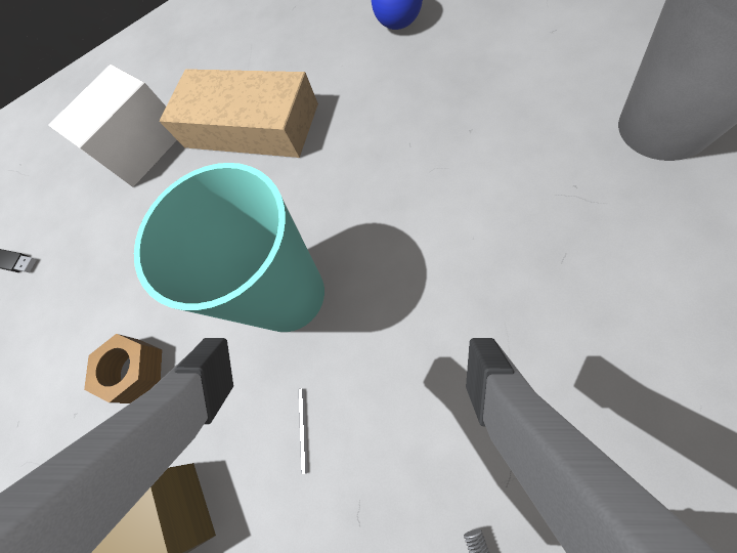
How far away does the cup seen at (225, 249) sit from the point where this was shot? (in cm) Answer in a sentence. The estimated depth of the cup seen at (225, 249) from the camera is 22.7 cm.
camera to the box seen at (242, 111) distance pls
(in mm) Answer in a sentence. The box seen at (242, 111) has a depth from the camera of 283 mm.
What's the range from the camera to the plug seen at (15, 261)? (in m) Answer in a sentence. The distance between the lens and the plug seen at (15, 261) is 0.308 m.
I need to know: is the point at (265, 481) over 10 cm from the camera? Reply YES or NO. YES.
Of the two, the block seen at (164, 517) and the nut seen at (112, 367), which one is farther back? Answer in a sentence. Comparing the block seen at (164, 517) with the nut seen at (112, 367), the object at greater depth is the nut.
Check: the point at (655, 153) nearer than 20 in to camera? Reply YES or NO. YES.
